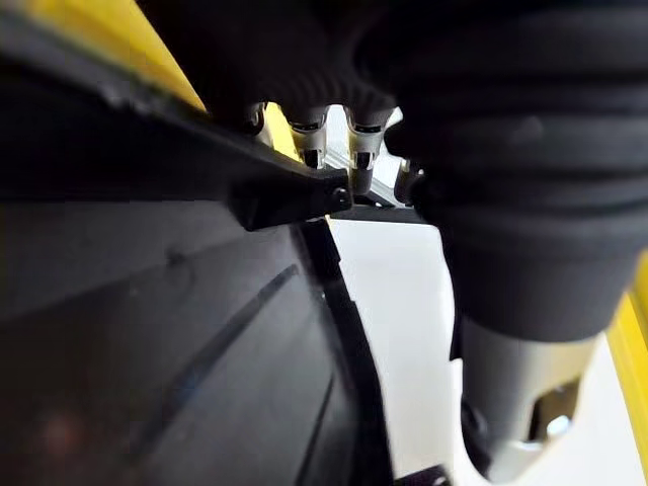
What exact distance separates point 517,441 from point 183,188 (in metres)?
0.118

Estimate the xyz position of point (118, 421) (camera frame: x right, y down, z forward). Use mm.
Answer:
(-58, 44, 87)

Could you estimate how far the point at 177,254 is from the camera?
4.62 inches

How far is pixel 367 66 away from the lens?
61mm

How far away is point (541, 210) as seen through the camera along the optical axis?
0.051m

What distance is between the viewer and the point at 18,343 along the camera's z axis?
0.071 metres

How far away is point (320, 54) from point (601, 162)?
0.182 ft

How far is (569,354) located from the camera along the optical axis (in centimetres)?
6.4

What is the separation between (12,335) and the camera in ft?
0.229

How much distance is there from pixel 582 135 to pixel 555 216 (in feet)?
0.040

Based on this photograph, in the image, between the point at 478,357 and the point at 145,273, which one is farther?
the point at 145,273

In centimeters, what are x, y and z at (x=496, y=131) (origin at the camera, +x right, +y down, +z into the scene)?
(2.6, -2.0, 4.9)

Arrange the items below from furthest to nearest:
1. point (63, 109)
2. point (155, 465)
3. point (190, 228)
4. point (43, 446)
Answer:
1. point (190, 228)
2. point (155, 465)
3. point (43, 446)
4. point (63, 109)

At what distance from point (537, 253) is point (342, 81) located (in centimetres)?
5.6

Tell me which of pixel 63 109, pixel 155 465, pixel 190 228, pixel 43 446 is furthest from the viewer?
pixel 190 228

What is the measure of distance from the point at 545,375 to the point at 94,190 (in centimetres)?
11.4

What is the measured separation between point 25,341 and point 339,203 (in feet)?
0.362

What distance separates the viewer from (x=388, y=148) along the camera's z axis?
2.91 inches

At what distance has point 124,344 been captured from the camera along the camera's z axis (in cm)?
9.3

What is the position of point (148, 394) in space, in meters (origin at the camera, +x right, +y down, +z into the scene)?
(-0.056, 0.040, 0.097)

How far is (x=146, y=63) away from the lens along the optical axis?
0.355 ft

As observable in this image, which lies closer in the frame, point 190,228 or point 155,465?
point 155,465
